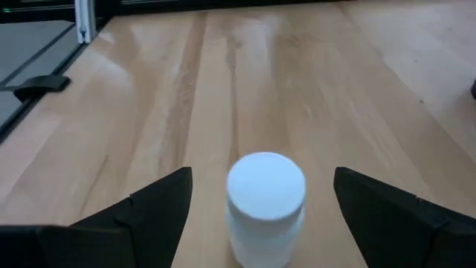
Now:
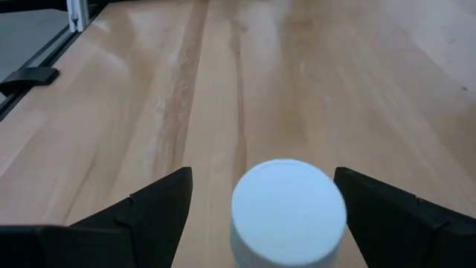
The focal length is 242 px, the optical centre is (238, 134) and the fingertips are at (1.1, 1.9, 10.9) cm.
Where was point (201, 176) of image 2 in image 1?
[200, 175]
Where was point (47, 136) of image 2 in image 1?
[63, 138]
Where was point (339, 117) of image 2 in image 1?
[319, 127]
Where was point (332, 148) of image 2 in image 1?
[311, 153]
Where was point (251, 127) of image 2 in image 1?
[243, 133]
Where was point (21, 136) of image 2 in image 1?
[38, 138]
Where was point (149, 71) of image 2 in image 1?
[154, 80]
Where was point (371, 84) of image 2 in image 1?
[347, 98]
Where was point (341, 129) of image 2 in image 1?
[320, 137]
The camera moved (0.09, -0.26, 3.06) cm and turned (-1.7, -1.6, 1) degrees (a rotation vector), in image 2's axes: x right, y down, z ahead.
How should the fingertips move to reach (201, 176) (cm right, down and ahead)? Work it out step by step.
Match in image 1: (200, 175)
Lens distortion: small
Corrected for the turn = (200, 175) rotated by (1.7, 1.6, -1) degrees = (208, 168)
Disparity in y = 168 - 176 = -8 px, too small to triangulate
Estimated depth ≈ 16.5 cm
Right of the camera = (x - centre x) * depth / focal length = (201 - 238) * 16.5 / 242 = -2.5 cm
Down from the camera = (y - centre y) * depth / focal length = (176 - 134) * 16.5 / 242 = 2.9 cm
From the fingertips = (right, down, depth) - fingertips = (-2.5, 2.9, 16.5) - (1.1, 1.9, 10.9) = (-3.6, 1.0, 5.6) cm
Between the fingers? no
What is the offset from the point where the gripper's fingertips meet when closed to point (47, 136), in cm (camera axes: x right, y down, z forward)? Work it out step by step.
Match in image 1: (63, 138)
Lens distortion: small
Corrected for the turn = (63, 138) rotated by (1.7, 1.6, -1) degrees = (73, 134)
Disparity in x = 73 - 47 = 26 px
Pixels from centre = 73 - 238 = -165 px
Depth = (focal length * move right - pixels from centre * move ahead) / disparity = (242 * 0.09 - (-165) * 3.06) / 26 = (21.78 - (-504.9)) / 26 = 526.68 / 26 = 20.3 cm
Right of the camera ≈ -16.2 cm
Down from the camera ≈ 0.1 cm
From the fingertips = (right, down, depth) - fingertips = (-16.2, 0.1, 20.3) - (1.1, 1.9, 10.9) = (-17.3, -1.8, 9.4) cm
Between the fingers? no
